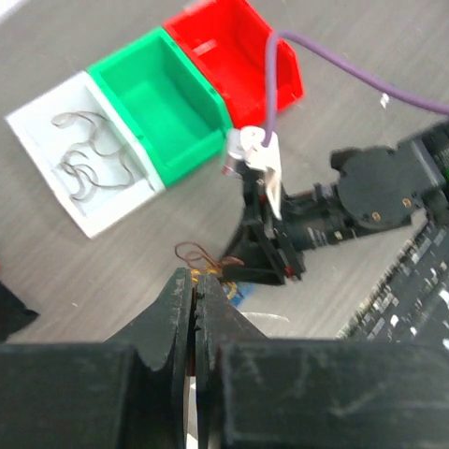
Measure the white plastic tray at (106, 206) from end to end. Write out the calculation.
Actual size ≈ 18.8 cm
Opposite edges: (46, 93), (127, 213)
Apparent size = sqrt((127 - 46)^2 + (213 - 93)^2) = 145 px
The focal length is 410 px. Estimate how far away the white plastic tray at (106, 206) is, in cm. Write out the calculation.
Distance = focal length * actual size / apparent size = 410 * 18.8 / 145 = 53.2 cm
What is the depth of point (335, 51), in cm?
63.3
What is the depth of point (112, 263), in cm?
54.5
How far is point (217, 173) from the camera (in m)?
0.579
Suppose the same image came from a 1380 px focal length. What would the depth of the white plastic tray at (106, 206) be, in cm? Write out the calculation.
Distance = focal length * actual size / apparent size = 1380 * 18.8 / 145 = 178.9 cm
